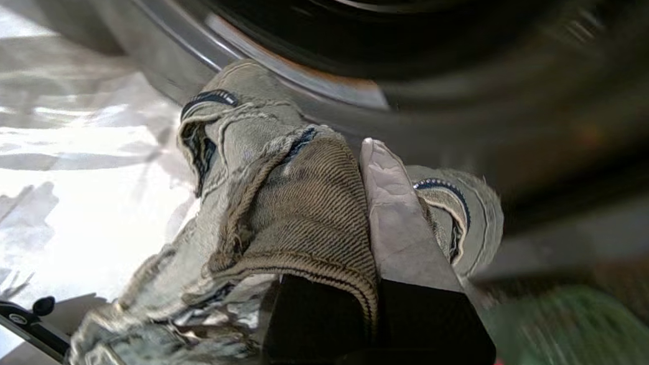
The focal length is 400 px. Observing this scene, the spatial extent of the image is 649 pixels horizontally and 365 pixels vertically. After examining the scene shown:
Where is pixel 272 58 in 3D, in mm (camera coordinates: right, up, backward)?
(-63, 151, -483)

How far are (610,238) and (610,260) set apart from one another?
3.0cm

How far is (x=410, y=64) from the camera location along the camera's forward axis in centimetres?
41.7

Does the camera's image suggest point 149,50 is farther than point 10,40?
No

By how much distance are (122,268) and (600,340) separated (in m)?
0.744

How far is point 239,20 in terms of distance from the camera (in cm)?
45.9

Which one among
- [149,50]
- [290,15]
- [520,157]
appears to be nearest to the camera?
[520,157]

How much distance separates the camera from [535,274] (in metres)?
0.523

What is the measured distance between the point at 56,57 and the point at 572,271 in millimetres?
1001

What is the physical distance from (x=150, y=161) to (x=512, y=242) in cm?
65.8

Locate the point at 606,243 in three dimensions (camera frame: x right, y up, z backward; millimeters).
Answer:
(277, -60, -399)

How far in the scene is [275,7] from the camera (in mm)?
472

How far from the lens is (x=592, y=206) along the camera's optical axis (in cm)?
38.9

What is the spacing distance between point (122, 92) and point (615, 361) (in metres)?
0.937

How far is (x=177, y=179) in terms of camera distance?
31.04 inches

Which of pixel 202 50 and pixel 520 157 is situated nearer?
pixel 520 157

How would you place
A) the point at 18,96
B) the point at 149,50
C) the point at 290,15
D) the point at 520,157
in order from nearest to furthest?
the point at 520,157
the point at 290,15
the point at 149,50
the point at 18,96

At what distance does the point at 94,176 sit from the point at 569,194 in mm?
787

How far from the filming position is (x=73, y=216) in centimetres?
75.3

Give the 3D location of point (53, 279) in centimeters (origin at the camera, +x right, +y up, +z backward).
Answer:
(-48.9, -17.5, -72.0)

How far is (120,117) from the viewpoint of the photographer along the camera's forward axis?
813mm

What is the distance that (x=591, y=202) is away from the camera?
38.5cm
